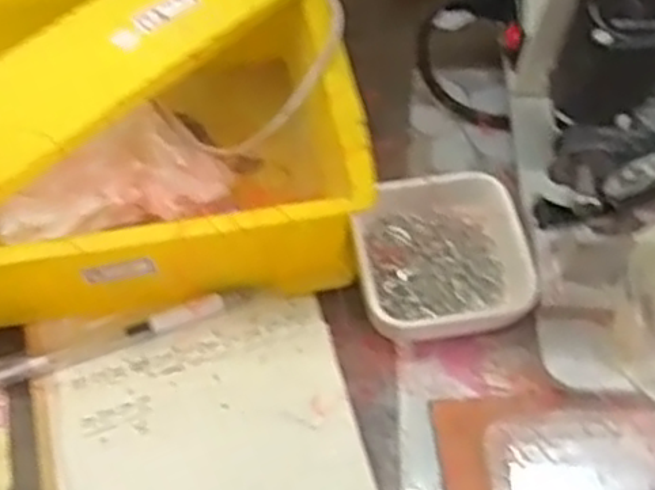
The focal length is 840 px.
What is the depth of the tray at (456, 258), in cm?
42.7
